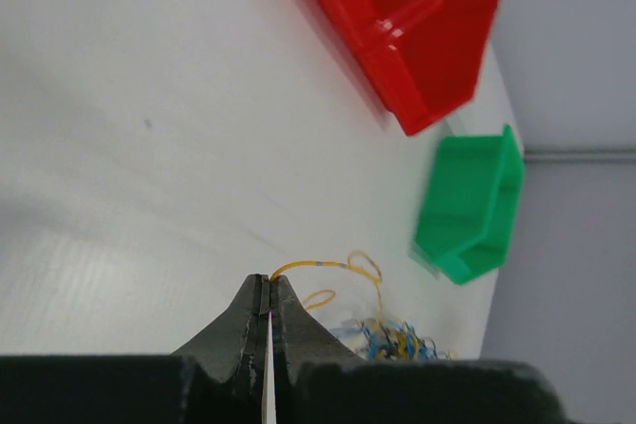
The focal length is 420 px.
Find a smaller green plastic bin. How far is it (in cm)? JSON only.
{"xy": [467, 218], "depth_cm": 47.2}
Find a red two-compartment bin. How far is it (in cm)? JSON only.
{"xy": [416, 40], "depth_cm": 43.3}
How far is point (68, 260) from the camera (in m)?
0.20
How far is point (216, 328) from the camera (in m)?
0.09
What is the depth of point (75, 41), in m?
0.20
